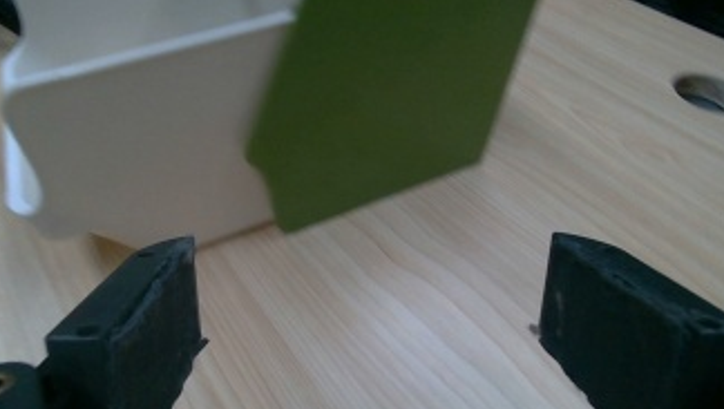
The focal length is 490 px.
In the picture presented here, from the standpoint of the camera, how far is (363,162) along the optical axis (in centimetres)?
25.1

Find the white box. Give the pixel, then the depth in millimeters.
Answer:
(137, 150), 187 millimeters

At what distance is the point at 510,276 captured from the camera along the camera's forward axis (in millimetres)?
252

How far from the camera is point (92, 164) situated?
0.597 feet

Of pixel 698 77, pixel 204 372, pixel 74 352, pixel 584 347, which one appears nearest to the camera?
pixel 74 352

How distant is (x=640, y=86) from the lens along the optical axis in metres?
0.377

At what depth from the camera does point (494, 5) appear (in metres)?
0.222

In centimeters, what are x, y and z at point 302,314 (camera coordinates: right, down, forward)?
(-2.8, 5.2, 22.8)

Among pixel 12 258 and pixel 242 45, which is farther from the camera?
pixel 12 258

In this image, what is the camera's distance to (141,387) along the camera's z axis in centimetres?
6.8

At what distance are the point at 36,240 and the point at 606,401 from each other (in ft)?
0.870

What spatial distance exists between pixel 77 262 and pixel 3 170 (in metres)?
0.091

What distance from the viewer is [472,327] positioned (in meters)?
0.231

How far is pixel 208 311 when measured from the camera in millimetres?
223

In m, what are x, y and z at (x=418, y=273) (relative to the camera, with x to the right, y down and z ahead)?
(0.029, 0.035, 0.248)

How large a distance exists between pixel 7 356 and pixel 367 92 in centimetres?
19.7

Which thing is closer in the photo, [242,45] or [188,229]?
[242,45]

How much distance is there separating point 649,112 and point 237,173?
0.294m
